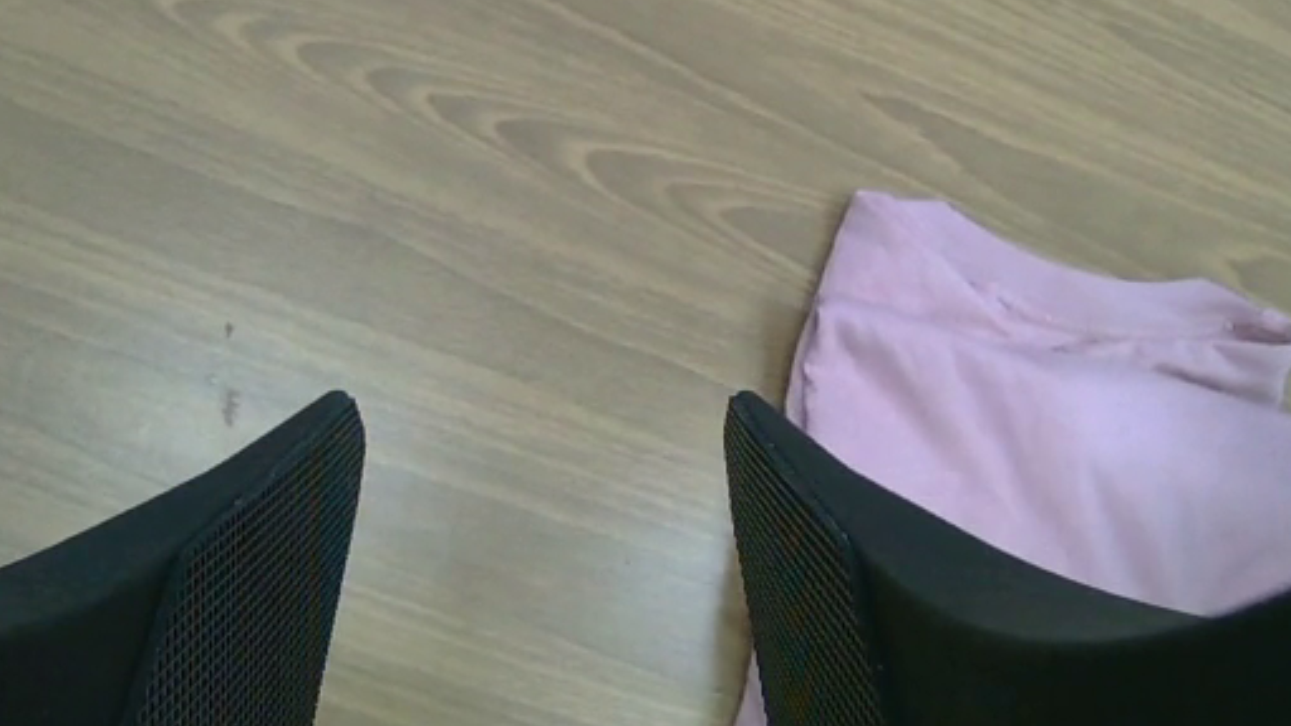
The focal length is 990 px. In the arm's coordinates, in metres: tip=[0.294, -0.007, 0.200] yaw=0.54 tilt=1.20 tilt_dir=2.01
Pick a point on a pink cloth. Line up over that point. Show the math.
Pink cloth: pixel (1085, 419)
Where the gripper would land: (416, 512)
Error right in the image ≈ 0.244 m
Error up in the image ≈ 0.035 m
Image right, in the arm's axes = (cos(yaw), sin(yaw)) = (cos(0.54), sin(0.54)) = (0.858, 0.514)
Image up, in the arm's axes = (-sin(yaw), cos(yaw)) = (-0.514, 0.858)
Move = error right × image right + error up × image up = 0.244 × (0.858, 0.514) + 0.035 × (-0.514, 0.858) = (0.191, 0.155) m
Target = tip + move = (0.294, -0.007) + (0.191, 0.155) = (0.485, 0.148) m
Length of the move = √(0.191² + 0.155²) = 0.246 m
Already lined up (within 0.02 m)? 0.246 ≥ 0.02, so no
